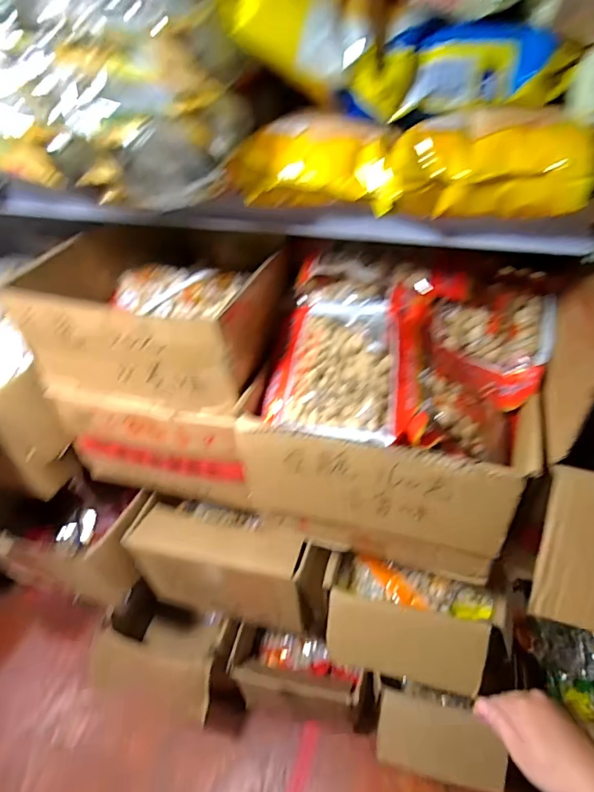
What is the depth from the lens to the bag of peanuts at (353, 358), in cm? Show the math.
Opposite edges: (373, 253), (333, 437)
True size across the line of sight ≈ 25.5 cm
Size in the image = √((373 - 333)² + (437 - 253)²) = 188 px
Focal length ≈ 450 px
Distance = focal length × true size / size in the image = 450 × 25.5 / 188 = 61.0 cm
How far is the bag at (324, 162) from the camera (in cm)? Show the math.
Opposite edges: (229, 176), (399, 190)
True size across the line of sight ≈ 17.5 cm
Size in the image = √((399 - 229)² + (190 - 176)²) = 171 px
Distance = focal length × true size / size in the image = 450 × 17.5 / 171 = 46.1 cm
